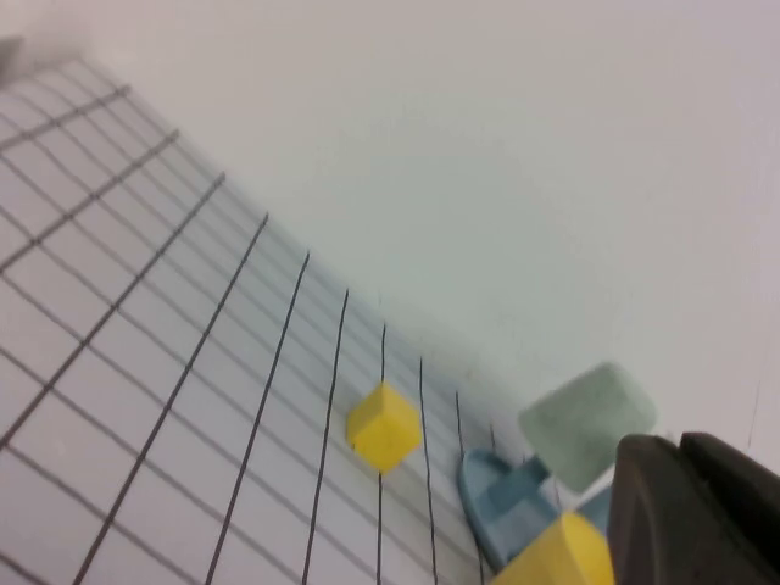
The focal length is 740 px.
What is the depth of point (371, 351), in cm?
61.1
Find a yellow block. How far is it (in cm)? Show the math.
Pixel: (383, 425)
Endpoints: (357, 453), (411, 403)
Apparent span = √((411 - 357)² + (453 - 403)²) = 74 px
Real span ≈ 4.8 cm
Depth = focal length × real span / apparent span = 740 × 4.8 / 74 = 48.0 cm
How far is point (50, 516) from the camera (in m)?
0.26
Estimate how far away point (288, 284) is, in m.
0.57
